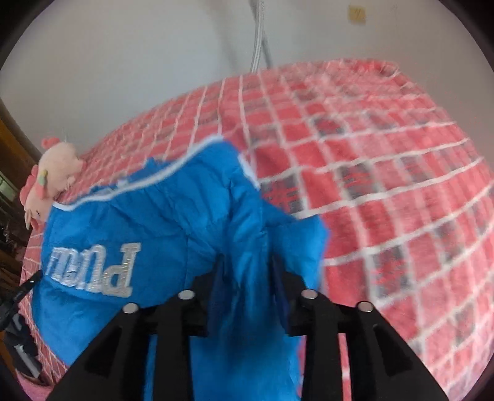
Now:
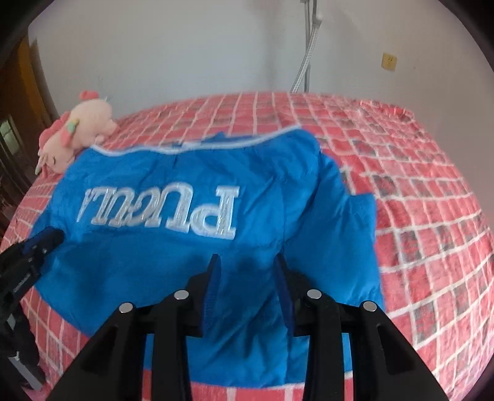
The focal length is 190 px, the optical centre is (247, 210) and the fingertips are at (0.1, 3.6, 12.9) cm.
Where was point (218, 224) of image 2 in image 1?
[118, 283]
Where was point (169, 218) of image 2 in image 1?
[89, 279]
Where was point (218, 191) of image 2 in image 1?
[122, 249]
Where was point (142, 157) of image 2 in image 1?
[83, 211]
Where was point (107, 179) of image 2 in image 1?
[62, 239]
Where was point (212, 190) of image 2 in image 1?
[119, 248]
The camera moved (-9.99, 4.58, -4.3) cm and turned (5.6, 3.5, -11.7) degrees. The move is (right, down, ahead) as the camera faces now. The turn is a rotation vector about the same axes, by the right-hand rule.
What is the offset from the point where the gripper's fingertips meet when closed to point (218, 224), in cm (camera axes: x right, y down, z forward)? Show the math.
Same point in image 1: (118, 283)
Lens distortion: too large to triangulate
Depth ≈ 15.5 cm
Right of the camera = (x − centre x) × depth / focal length = (218 − 247) × 15.5 / 190 = -2.4 cm
Down from the camera = (y − centre y) × depth / focal length = (224 − 210) × 15.5 / 190 = 1.1 cm
Offset = (right, down, depth) − fingertips = (-2.4, 1.1, 15.5) − (0.1, 3.6, 12.9) = (-2.5, -2.5, 2.6) cm
Between the fingers? no
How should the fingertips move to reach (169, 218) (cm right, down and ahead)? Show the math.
Same point in image 1: (89, 279)
Lens distortion: too large to triangulate
Depth ≈ 15.5 cm
Right of the camera ≈ -6.8 cm
Down from the camera ≈ 0.7 cm
Offset = (right, down, depth) − fingertips = (-6.8, 0.7, 15.5) − (0.1, 3.6, 12.9) = (-6.9, -2.9, 2.6) cm
Between the fingers? no
